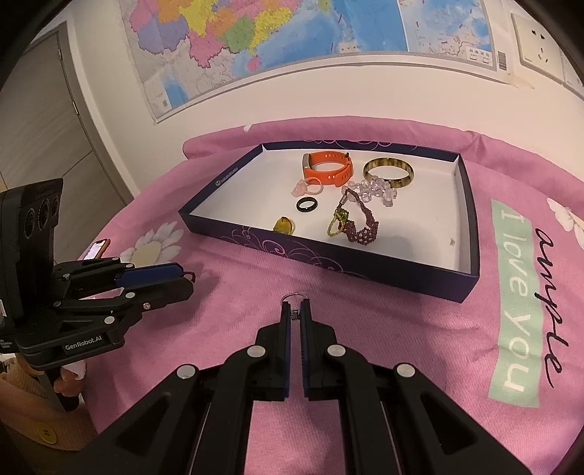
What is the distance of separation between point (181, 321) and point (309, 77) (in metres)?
0.40

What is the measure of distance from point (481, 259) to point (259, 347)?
0.18 m

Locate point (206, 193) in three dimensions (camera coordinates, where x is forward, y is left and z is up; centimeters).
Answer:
(27.1, 11.3, 7.8)

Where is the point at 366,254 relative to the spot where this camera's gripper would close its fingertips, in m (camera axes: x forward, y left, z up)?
(0.007, -0.045, 0.036)

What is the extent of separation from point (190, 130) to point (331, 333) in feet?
2.21

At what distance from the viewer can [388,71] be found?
0.22 m

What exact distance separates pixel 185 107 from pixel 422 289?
2.207 ft

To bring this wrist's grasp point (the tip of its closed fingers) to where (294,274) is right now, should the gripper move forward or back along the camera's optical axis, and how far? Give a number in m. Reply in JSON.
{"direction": "forward", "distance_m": 0.048}

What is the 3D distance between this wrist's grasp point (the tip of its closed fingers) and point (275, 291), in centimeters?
4.5

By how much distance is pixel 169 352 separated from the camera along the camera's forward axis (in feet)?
0.50

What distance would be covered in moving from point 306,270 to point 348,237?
1.84 inches

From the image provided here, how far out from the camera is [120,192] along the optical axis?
1.07 m

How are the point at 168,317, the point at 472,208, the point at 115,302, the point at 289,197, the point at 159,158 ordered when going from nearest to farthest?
the point at 115,302, the point at 472,208, the point at 168,317, the point at 289,197, the point at 159,158

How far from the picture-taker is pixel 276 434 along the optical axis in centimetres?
9.9

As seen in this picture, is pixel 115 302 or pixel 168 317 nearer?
pixel 115 302

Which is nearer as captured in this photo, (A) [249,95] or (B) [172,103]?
(A) [249,95]

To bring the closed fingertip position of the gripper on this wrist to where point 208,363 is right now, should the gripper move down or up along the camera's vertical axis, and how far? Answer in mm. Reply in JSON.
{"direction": "down", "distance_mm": 44}

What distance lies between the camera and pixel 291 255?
0.599ft

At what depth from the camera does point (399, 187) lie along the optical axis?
0.711 feet

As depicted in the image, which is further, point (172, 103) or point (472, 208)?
point (172, 103)

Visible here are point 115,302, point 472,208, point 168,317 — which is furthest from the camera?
point 168,317

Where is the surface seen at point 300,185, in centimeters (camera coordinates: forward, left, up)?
(24.5, -0.8, 7.6)

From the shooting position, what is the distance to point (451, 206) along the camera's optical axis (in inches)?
7.14

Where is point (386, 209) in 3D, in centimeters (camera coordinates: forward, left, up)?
(20.0, -9.0, 4.2)

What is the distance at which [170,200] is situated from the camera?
35.0 centimetres

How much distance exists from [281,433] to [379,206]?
206mm

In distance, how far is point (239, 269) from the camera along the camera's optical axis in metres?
0.20
